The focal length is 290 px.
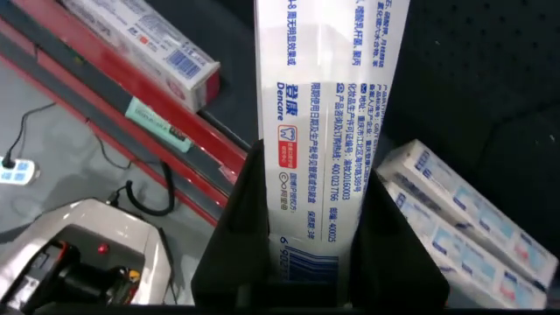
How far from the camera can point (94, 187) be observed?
1.132 m

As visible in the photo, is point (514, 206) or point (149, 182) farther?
point (149, 182)

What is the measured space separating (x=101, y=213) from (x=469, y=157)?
1.027 meters

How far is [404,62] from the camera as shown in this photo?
17.05 inches

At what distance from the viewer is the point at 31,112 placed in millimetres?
1152

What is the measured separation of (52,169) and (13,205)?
184mm

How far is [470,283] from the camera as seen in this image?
0.300 m

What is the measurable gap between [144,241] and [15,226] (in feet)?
1.841

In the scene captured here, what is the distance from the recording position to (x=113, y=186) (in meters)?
1.137

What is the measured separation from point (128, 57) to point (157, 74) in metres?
0.052

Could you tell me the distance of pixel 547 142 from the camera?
42.0 centimetres

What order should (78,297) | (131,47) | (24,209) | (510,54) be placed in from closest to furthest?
(131,47) → (510,54) → (78,297) → (24,209)

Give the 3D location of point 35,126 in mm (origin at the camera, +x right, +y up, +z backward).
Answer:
(-955, 127, -1147)

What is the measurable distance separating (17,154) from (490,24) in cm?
149.7

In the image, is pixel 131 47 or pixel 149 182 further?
pixel 149 182

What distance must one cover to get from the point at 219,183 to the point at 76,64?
47.5 centimetres

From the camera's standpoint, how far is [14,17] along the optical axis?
0.736 m

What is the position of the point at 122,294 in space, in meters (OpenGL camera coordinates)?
(-0.497, -0.440, -0.931)

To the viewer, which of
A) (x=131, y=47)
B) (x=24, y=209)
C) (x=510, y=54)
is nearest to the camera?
(x=131, y=47)

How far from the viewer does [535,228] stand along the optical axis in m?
0.398

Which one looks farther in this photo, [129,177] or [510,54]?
[129,177]

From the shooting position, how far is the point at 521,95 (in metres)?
0.392

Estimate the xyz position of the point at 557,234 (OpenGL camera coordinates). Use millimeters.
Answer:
(396, -106, -403)
